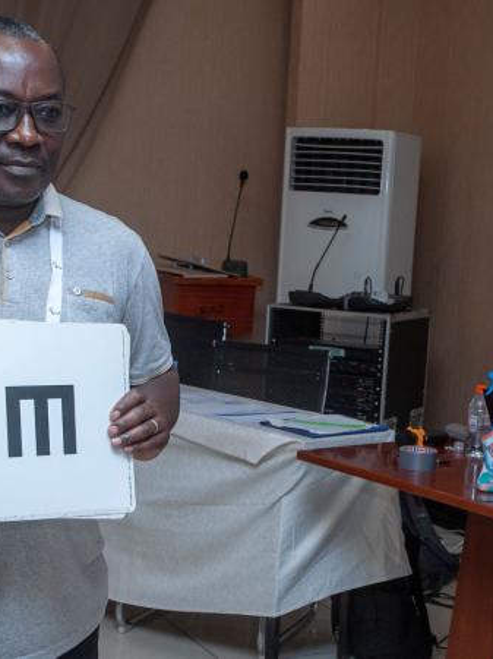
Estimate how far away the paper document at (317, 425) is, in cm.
362.3
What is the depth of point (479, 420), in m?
3.35
